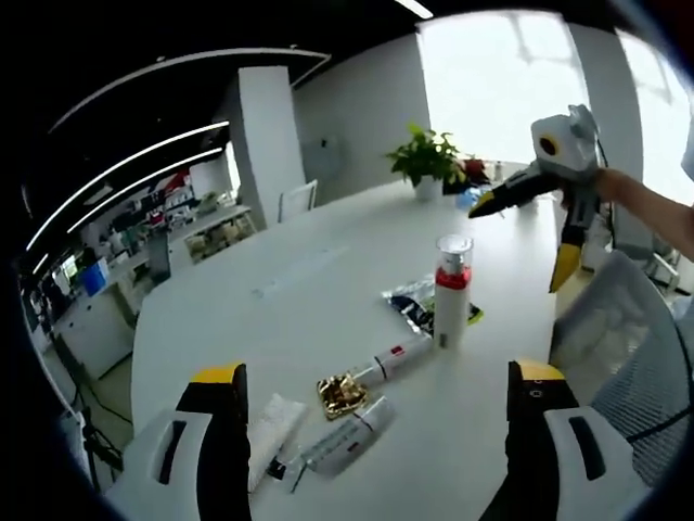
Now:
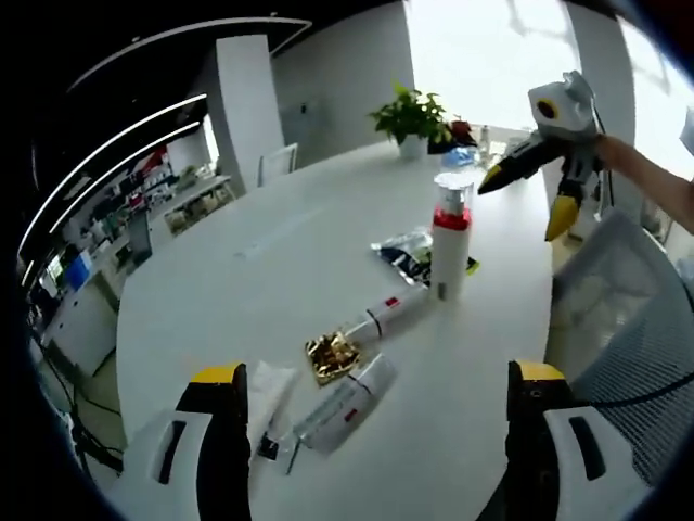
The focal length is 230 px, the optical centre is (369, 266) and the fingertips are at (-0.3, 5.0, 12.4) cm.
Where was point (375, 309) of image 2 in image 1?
[382, 356]
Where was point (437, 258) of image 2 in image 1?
[439, 312]
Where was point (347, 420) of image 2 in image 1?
[349, 451]
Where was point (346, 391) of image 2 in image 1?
[350, 427]
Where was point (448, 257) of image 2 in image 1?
[449, 312]
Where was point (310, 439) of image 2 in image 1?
[316, 464]
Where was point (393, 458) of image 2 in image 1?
[388, 486]
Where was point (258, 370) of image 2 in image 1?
[272, 402]
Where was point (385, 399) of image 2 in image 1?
[385, 436]
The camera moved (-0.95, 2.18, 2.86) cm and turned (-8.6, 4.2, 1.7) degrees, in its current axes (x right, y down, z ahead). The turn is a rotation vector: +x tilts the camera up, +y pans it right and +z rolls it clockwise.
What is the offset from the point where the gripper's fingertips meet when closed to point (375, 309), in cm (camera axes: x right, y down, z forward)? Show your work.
Same point in image 1: (382, 356)
Lens distortion: small
Corrected for the turn = (382, 356) rotated by (8.6, -4.2, -1.7) degrees = (367, 318)
Disparity in y = 318 − 309 = 9 px, too small to triangulate
Depth ≈ 26.6 cm
Right of the camera = (x − centre x) × depth ÷ focal length = (375 − 369) × 26.6 ÷ 230 = 0.7 cm
Down from the camera = (y − centre y) × depth ÷ focal length = (309 − 266) × 26.6 ÷ 230 = 5.0 cm
From the fingertips = (right, down, depth) − fingertips = (0.7, 5.0, 26.6) − (-0.3, 5.0, 12.4) = (1.0, 0.0, 14.2) cm
If I closed now, would that point be between the fingertips? no
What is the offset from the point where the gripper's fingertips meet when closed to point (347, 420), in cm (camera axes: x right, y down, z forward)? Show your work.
Same point in image 1: (349, 451)
Lens distortion: too large to triangulate
Depth ≈ 17.5 cm
Right of the camera ≈ -2.0 cm
Down from the camera ≈ 14.0 cm
From the fingertips = (right, down, depth) − fingertips = (-2.0, 14.0, 17.5) − (-0.3, 5.0, 12.4) = (-1.7, 9.0, 5.1) cm
If I closed now, would that point be between the fingertips? no
